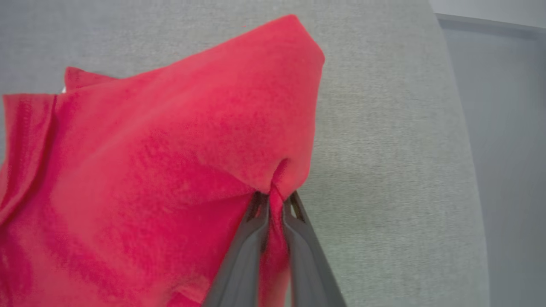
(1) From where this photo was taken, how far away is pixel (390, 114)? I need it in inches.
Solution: 8.2 in from the camera.
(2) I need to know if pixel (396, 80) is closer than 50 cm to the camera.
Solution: yes
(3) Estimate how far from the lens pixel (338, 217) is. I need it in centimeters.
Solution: Estimated at 18.1 cm.
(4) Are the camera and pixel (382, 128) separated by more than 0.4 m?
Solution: no
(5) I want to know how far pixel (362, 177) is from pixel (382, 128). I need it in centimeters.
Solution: 5.5 cm
